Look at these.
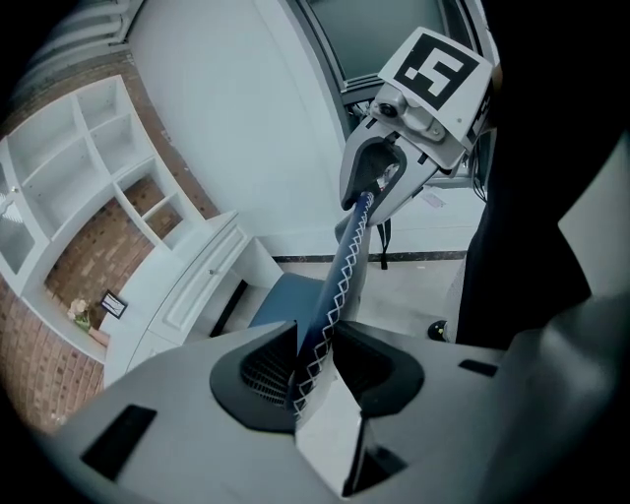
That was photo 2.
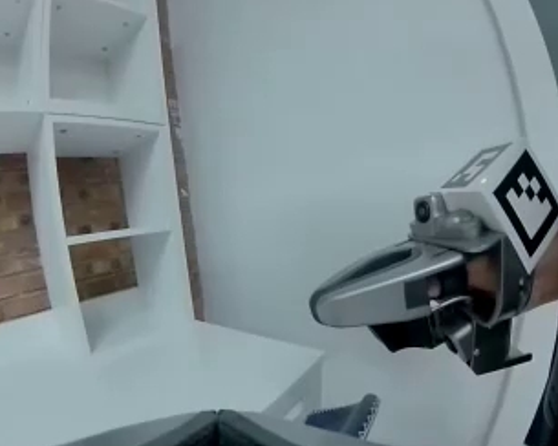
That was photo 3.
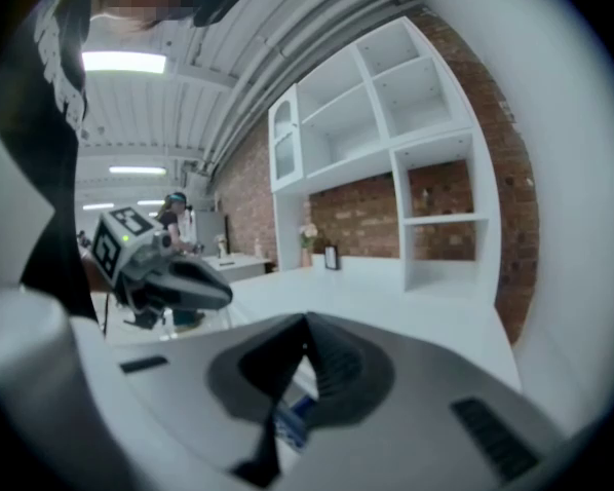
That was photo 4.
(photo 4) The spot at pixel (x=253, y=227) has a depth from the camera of 185.6 centimetres.
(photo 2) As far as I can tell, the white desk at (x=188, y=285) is 43.5 centimetres from the camera.
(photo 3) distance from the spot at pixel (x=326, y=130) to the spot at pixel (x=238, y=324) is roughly 70.7 centimetres
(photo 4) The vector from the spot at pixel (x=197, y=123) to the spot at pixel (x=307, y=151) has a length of 249.6 centimetres.
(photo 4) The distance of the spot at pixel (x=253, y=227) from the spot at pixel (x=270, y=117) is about 127.3 centimetres.
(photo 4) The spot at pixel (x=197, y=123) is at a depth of 173.8 centimetres.
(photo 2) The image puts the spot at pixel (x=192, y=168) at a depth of 88.0 centimetres.
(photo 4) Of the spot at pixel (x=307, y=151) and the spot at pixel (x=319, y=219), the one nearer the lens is the spot at pixel (x=307, y=151).
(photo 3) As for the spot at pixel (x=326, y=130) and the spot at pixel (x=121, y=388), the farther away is the spot at pixel (x=326, y=130).
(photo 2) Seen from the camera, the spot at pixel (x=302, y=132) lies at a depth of 57.9 centimetres.
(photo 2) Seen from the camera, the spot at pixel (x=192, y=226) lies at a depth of 79.8 centimetres.
